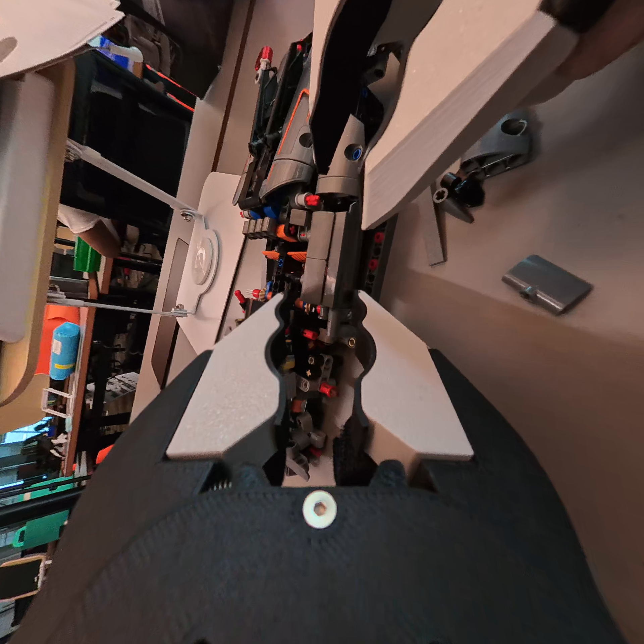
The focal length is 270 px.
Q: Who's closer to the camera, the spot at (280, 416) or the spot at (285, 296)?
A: Of the spot at (280, 416) and the spot at (285, 296), the shallower in depth is the spot at (280, 416).
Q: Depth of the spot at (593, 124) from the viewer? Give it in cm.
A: Along the camera's viewing axis, the spot at (593, 124) is 10.3 cm out.
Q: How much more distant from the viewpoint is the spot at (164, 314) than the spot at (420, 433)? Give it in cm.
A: The additional distance from the camera to the spot at (164, 314), beyond the spot at (420, 433), is 27.3 cm.
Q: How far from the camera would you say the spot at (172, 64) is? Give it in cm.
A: The camera sees the spot at (172, 64) at a depth of 38.6 cm.
